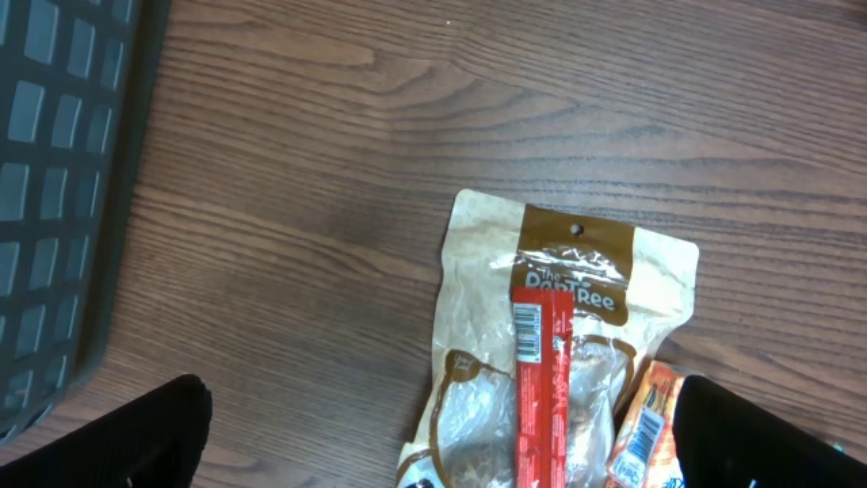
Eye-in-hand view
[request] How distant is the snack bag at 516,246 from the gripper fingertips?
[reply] 18.0 cm
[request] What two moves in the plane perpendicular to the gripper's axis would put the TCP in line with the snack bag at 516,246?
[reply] 5.0 cm right and 4.5 cm down
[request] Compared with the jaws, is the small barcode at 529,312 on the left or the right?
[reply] Right
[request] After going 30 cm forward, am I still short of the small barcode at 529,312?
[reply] No
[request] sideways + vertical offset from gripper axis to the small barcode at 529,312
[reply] 5.4 cm right and 7.1 cm down
